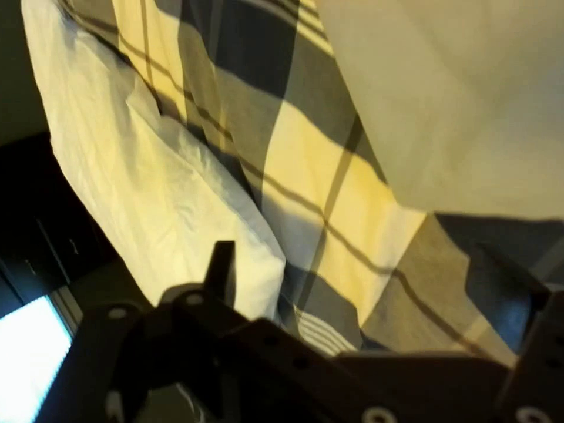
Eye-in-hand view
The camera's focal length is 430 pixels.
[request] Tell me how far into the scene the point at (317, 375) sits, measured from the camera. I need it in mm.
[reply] The point at (317, 375) sits about 80mm away.
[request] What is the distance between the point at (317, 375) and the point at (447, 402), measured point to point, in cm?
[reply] Around 2.6cm, point to point.
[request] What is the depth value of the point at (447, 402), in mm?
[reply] Somewhere near 84mm.
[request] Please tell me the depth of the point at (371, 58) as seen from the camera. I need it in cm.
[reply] It's roughly 28.1cm from the lens.
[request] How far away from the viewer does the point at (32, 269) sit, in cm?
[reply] Its depth is about 203.9cm.
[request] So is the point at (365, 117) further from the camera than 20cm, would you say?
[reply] yes
